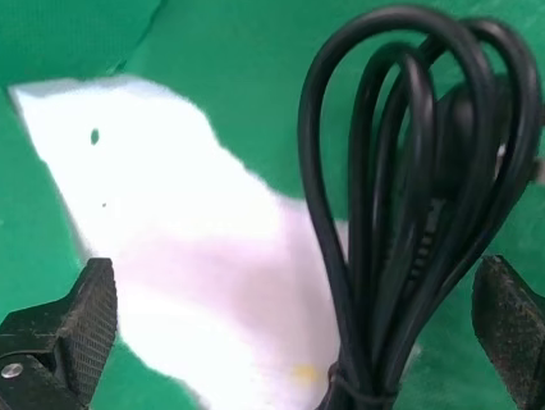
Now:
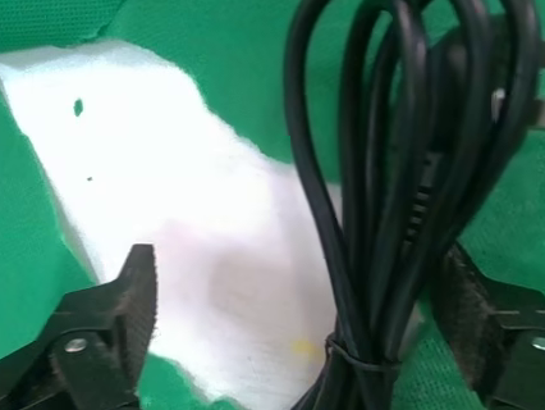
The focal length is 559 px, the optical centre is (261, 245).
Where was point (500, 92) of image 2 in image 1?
[503, 148]
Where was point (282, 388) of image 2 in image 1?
[285, 409]
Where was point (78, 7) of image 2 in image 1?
[98, 43]
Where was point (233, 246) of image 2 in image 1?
[240, 274]
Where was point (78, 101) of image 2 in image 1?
[95, 131]
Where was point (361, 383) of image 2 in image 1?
out of view
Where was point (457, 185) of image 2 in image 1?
[453, 230]
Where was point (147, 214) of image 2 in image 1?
[159, 241]
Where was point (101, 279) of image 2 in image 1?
hidden
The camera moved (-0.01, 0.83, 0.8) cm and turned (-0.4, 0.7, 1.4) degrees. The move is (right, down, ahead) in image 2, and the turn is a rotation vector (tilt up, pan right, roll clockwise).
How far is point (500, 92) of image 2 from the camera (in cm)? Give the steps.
In image 1: (503, 148)
Lens distortion: small
With the camera's turn undone = (503, 148) rotated by (0.4, -0.7, -1.4) degrees = (493, 139)
Shift in y = 139 - 92 = 47 px
Pixels from centre = 139 - 245 = -106 px
Depth = (focal length * move down - pixels from centre * move ahead) / shift = (559 * 0.83 - (-106) * 0.8) / 47 = (463.97 - (-84.8)) / 47 = 548.77 / 47 = 11.7 cm
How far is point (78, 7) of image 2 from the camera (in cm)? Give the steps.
In image 1: (98, 43)
Lens distortion: small
With the camera's turn undone = (98, 43) rotated by (0.4, -0.7, -1.4) degrees = (85, 42)
Shift in y = 42 - 7 = 35 px
Pixels from centre = 42 - 245 = -203 px
Depth = (focal length * move down - pixels from centre * move ahead) / shift = (559 * 0.83 - (-203) * 0.8) / 35 = (463.97 - (-162.4)) / 35 = 626.37 / 35 = 17.9 cm
